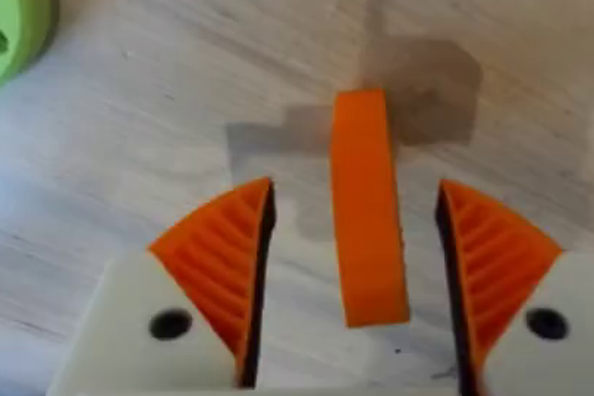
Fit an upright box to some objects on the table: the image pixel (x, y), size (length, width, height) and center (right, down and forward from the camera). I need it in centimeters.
1. orange rectangular block: [365, 213]; [3.8, 1.9, 9.0]; [2.4, -0.5, 18.1] cm

